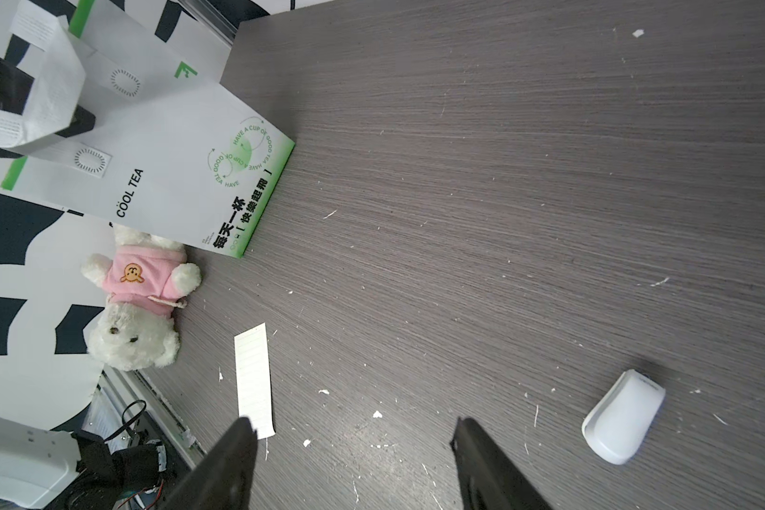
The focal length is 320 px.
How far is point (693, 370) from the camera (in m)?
0.220
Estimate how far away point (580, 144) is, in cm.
28.9
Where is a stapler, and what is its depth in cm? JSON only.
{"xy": [624, 418], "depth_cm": 20.9}
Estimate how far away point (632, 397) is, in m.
0.212
